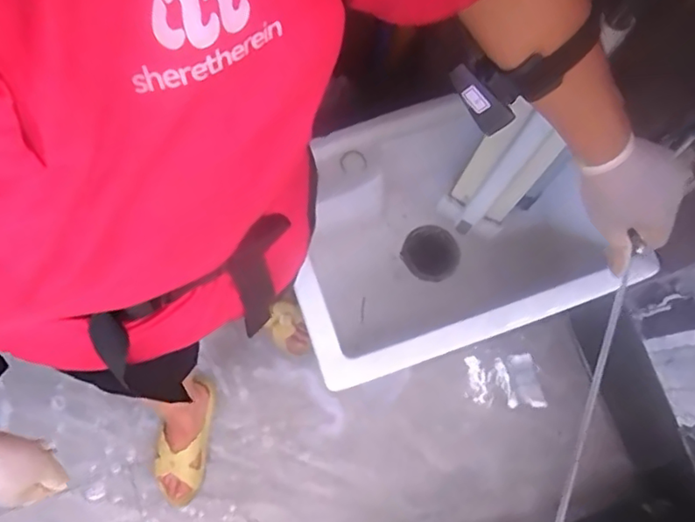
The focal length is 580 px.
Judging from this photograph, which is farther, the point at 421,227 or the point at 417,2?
the point at 421,227

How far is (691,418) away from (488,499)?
399 mm

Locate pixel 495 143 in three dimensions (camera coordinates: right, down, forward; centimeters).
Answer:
(23.5, -18.7, 91.9)

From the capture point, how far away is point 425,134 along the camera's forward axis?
1.04m

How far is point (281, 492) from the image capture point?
1.17 meters

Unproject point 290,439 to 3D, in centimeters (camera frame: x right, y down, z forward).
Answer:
(-11.8, 36.6, 119.0)

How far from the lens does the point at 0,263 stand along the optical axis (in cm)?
24.9

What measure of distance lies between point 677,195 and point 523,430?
774 mm

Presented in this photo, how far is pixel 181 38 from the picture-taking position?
223mm

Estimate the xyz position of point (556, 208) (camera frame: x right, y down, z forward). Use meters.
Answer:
(0.366, -0.091, 1.017)

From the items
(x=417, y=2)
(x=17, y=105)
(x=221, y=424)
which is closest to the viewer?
(x=17, y=105)

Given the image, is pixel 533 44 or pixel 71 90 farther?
pixel 533 44

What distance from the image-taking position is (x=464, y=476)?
1.16 m

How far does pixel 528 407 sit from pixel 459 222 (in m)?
0.43

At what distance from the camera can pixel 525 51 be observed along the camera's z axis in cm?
41.4

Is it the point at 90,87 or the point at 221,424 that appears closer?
the point at 90,87

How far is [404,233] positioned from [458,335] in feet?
0.87

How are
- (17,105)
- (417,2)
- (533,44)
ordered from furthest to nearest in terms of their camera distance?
(533,44) > (417,2) > (17,105)

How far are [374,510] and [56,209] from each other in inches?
42.17

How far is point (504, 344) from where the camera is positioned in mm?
1261

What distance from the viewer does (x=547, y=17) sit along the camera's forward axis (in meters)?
0.39

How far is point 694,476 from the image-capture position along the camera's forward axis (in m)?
1.00

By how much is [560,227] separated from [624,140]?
56.7 centimetres
